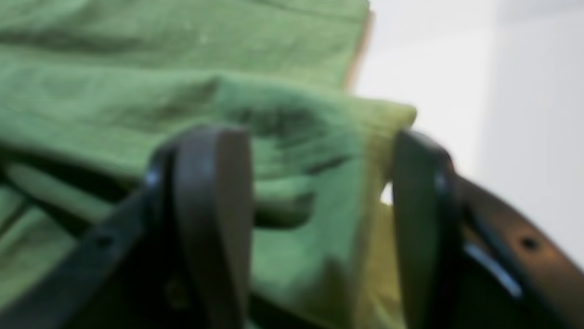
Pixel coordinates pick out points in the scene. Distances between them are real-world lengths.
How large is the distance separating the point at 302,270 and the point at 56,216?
0.357ft

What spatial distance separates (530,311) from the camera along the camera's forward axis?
6.6cm

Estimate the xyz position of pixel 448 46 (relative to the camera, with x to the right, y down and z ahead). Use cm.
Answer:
(7.5, -5.5, 24.2)

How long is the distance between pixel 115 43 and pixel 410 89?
0.135 m

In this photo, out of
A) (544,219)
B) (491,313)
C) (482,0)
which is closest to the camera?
(491,313)

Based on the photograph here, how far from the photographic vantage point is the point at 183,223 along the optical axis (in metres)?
0.085

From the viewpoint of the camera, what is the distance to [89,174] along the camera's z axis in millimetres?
205

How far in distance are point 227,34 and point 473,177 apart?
0.421ft

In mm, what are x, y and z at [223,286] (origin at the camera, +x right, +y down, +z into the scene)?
(-12, 22, 91)

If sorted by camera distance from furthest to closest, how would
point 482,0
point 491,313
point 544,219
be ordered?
point 482,0, point 544,219, point 491,313

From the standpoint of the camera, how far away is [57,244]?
204 millimetres

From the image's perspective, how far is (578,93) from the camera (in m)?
0.233

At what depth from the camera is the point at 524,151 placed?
22.0cm

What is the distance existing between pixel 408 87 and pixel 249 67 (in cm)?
7.2

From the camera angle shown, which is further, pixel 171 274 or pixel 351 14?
pixel 351 14

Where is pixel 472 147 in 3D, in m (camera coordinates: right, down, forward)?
(0.079, -0.007, 0.221)

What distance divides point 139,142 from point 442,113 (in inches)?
5.13

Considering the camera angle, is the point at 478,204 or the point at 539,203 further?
the point at 539,203

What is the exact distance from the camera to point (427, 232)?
9.1 centimetres

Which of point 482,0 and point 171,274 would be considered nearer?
point 171,274

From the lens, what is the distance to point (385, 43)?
24.2cm

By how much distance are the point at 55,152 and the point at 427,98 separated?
15.8 cm

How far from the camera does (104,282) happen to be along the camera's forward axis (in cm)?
7.3
